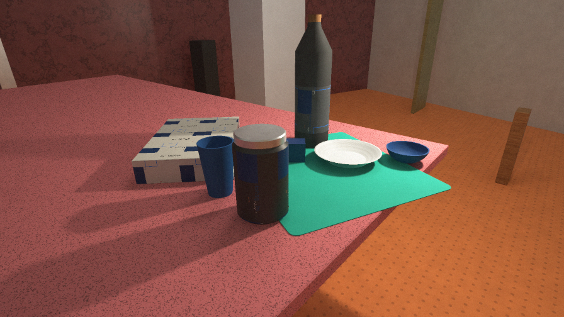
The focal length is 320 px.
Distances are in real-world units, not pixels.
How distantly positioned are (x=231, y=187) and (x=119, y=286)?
0.833 feet

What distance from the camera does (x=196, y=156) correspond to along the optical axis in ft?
2.093

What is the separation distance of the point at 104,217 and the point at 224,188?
0.204 meters

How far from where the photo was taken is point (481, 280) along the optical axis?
4.095 feet

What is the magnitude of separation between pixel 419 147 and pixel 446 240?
946mm

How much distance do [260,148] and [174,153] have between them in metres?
0.275

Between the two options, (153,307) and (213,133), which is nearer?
(153,307)

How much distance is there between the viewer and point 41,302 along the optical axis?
1.230ft

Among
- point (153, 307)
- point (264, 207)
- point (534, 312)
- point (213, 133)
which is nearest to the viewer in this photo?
point (153, 307)

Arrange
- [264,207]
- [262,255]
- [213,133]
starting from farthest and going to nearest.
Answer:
1. [213,133]
2. [264,207]
3. [262,255]

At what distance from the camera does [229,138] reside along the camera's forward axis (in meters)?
0.588

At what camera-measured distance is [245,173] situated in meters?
0.471

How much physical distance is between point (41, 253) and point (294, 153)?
0.480 metres

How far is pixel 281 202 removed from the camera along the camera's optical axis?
50.1cm

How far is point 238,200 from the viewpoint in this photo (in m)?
0.506

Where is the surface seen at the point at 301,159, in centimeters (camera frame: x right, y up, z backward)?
(4.5, -0.2, -72.4)

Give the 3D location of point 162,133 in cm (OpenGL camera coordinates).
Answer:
(-29.1, 6.0, -76.8)

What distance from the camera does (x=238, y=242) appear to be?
1.546 ft

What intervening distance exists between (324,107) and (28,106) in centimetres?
120.4

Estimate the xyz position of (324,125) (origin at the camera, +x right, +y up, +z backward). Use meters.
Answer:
(0.106, 0.083, -0.791)

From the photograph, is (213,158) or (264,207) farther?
(213,158)

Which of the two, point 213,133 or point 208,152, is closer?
point 208,152

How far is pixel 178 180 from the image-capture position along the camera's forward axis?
0.646 meters
